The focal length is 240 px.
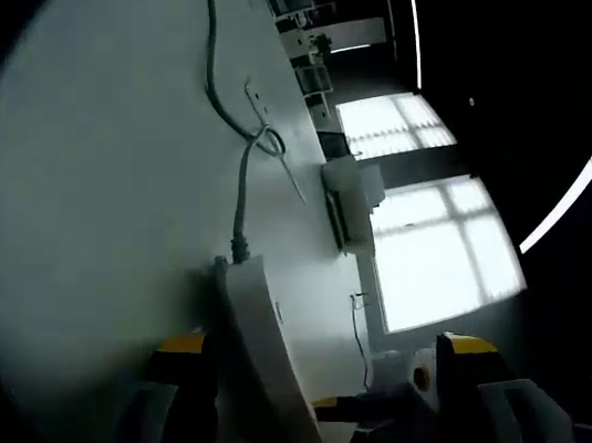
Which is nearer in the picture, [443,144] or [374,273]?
[374,273]

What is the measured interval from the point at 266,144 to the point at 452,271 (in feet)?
8.737

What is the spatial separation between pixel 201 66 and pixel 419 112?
14.614 ft

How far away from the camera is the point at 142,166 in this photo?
0.116 metres

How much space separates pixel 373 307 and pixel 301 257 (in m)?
2.265

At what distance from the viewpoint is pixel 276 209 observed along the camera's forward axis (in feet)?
1.100

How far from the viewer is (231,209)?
215mm

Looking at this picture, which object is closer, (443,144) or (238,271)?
(238,271)

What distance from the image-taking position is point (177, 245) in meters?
0.136

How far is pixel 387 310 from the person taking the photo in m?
2.259

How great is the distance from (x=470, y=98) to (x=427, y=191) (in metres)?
1.430

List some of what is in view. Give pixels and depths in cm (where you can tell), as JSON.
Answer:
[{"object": "strip", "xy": [262, 349], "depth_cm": 12.6}, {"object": "white box-like fitting", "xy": [352, 190], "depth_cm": 91.7}, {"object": "table", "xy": [96, 183]}]

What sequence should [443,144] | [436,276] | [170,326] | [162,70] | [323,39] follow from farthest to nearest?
1. [443,144]
2. [323,39]
3. [436,276]
4. [162,70]
5. [170,326]

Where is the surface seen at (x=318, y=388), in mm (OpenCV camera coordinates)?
(28, 265, 299)

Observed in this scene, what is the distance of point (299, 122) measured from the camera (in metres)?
0.681

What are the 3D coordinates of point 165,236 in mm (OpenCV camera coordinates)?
(-81, 9, 127)

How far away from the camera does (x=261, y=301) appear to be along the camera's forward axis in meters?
0.132

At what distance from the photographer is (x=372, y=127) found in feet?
11.894
